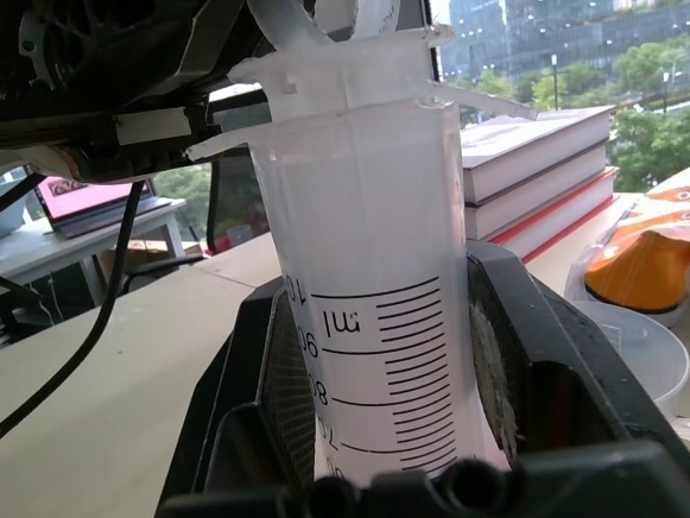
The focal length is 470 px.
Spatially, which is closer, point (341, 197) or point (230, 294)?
point (341, 197)

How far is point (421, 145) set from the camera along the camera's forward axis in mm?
73

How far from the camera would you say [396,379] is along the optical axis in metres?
0.084

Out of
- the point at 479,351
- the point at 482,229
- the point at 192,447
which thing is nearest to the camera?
the point at 192,447

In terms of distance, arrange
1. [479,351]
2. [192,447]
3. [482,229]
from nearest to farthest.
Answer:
[192,447] → [479,351] → [482,229]

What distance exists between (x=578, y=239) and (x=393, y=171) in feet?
1.690

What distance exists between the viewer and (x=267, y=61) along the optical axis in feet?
0.231

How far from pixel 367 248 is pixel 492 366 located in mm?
28

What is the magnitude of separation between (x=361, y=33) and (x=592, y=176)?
537 millimetres

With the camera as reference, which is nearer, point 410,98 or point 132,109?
point 410,98

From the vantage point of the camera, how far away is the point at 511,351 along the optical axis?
0.216ft

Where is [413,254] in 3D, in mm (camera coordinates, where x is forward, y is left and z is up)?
(78, -11, 1)

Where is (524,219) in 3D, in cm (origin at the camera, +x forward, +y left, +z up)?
(48.7, -18.3, 4.1)

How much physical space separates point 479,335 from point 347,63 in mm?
51

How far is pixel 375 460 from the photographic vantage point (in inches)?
3.47

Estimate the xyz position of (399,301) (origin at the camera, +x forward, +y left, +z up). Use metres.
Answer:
(0.079, -0.009, -0.007)

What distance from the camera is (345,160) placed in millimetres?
71

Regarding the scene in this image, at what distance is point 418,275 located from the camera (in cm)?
7.9

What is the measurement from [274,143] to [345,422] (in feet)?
0.171

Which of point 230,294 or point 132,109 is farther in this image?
point 230,294

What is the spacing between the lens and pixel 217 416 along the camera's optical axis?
0.061m

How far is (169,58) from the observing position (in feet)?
0.259

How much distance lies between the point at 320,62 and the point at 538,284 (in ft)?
0.161
